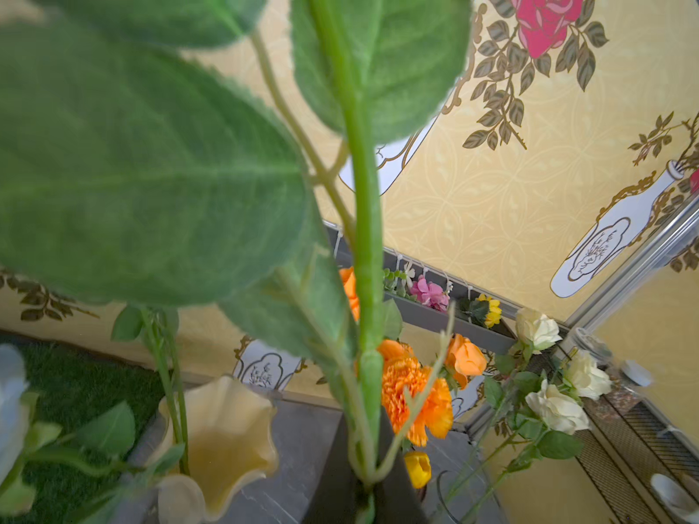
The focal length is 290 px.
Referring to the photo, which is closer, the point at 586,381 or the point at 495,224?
the point at 586,381

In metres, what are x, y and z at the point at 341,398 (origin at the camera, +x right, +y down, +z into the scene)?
(-0.002, 0.031, 0.073)

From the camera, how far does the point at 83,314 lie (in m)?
0.54

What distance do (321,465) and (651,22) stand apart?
91.4 cm

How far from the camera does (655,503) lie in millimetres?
525

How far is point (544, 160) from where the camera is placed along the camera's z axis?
0.51 m

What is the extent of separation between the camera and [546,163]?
515mm

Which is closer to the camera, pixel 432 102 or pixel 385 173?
pixel 432 102

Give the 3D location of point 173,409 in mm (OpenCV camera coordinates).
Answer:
(-200, 157, 344)

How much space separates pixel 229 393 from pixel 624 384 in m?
0.69

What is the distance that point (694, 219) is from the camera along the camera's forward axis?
58.4cm

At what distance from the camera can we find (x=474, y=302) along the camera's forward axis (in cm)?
53.8

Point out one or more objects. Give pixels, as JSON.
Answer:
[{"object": "flower", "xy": [365, 226]}]

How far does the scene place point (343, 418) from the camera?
0.281ft

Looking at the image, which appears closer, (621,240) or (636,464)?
(636,464)

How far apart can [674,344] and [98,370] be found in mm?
1102

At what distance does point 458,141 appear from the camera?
474 millimetres

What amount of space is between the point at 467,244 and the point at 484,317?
5.51 inches
